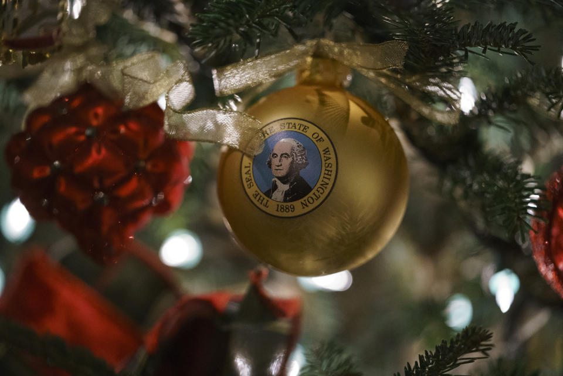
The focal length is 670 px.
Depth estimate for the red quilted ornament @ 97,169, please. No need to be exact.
28 cm.
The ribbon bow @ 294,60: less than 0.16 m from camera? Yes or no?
No.
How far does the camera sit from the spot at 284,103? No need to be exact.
26 cm.
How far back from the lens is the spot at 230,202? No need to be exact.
27 cm.
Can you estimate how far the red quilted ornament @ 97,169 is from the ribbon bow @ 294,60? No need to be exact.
9 cm.
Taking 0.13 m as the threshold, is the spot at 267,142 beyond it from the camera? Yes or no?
Yes.
